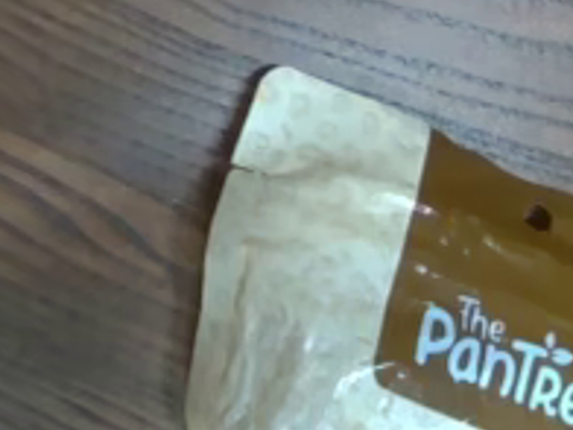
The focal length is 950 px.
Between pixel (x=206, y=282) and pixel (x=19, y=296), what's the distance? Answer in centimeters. Around 5 cm.
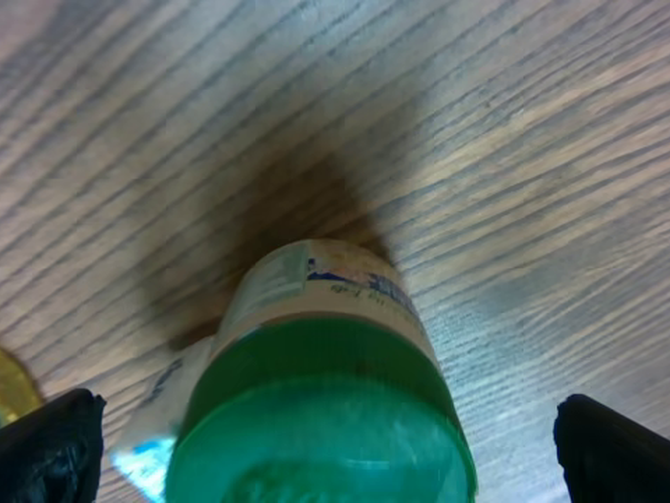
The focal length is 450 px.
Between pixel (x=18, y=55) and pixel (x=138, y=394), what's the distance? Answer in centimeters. Around 13 cm.
